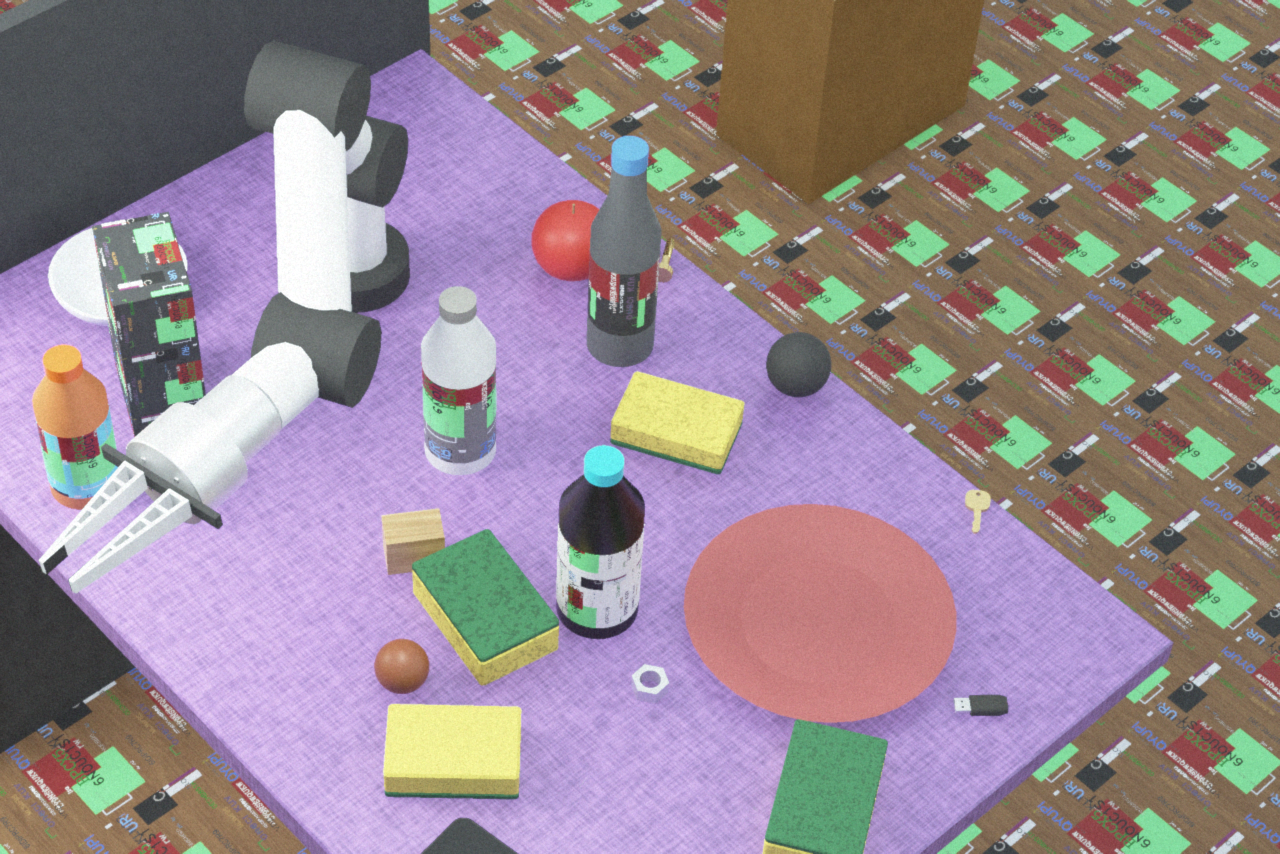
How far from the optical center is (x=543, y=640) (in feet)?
6.45

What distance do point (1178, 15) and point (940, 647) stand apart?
72.68 inches

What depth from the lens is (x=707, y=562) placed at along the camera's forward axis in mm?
2035

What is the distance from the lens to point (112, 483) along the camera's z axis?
1.85m

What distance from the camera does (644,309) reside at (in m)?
2.15

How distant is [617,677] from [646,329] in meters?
0.34

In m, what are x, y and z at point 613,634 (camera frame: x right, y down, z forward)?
(-0.021, 0.166, 1.999)

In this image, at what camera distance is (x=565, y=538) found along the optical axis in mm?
1926

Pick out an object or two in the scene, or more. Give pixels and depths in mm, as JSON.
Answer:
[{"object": "bottle", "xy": [600, 548], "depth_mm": 1912}, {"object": "plate", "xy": [820, 613], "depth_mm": 2021}]

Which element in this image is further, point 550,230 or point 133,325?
point 550,230

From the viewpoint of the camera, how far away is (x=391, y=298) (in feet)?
7.30

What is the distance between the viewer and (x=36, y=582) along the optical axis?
254.2 centimetres

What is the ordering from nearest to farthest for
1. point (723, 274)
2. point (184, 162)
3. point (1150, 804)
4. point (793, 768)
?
1. point (793, 768)
2. point (184, 162)
3. point (1150, 804)
4. point (723, 274)

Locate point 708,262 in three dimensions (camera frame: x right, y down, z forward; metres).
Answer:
(0.088, -0.211, 3.211)

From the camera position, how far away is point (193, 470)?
1828 mm

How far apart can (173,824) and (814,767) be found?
3.193ft

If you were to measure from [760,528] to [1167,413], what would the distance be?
1.15 metres

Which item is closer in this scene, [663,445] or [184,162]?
[663,445]
